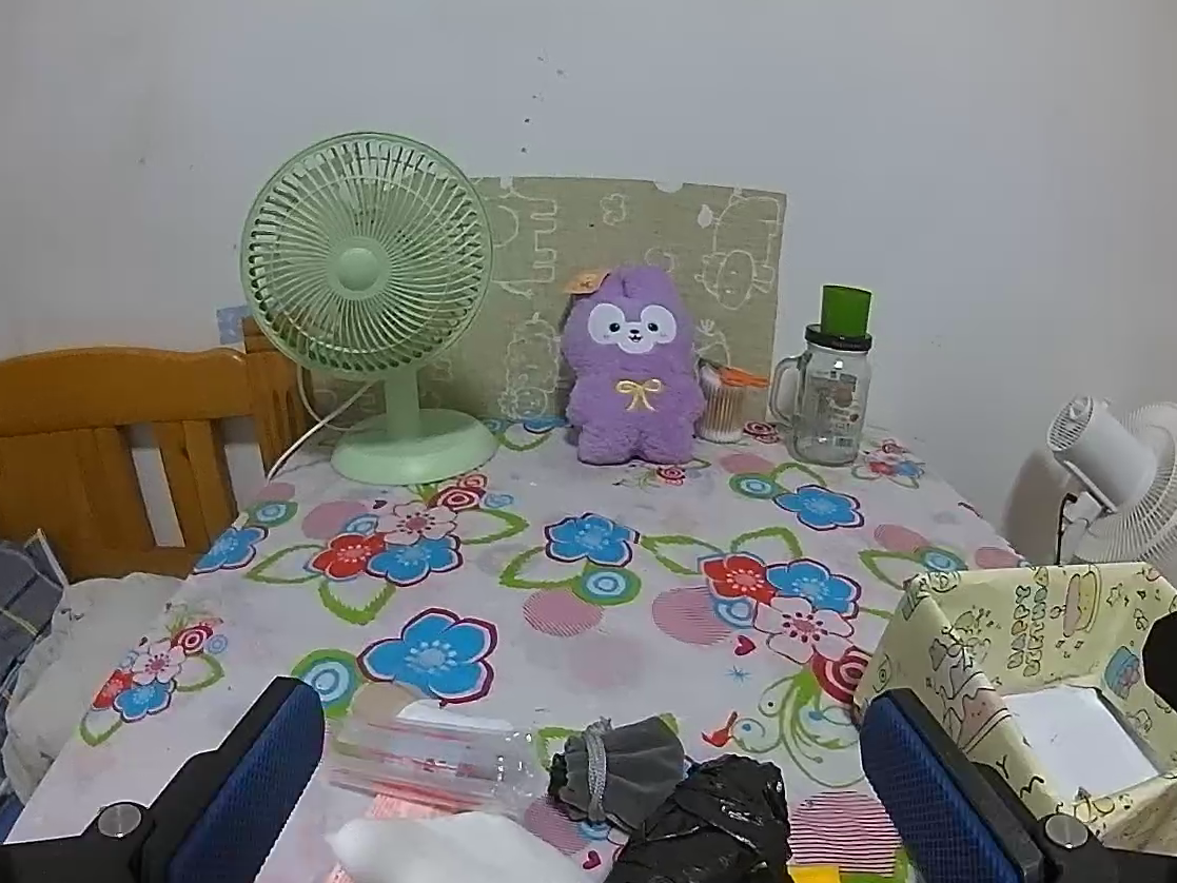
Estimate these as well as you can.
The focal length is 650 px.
Q: Is this statement false or true: the purple plush toy located at [636, 401] is not to the right of the fan located at [368, 230]?
(a) false
(b) true
A: (a) false
Q: Trimming the picture from its left side, which would disappear sooner: the purple plush toy located at [636, 401] or the fan located at [368, 230]?
(a) the fan
(b) the purple plush toy
A: (a) the fan
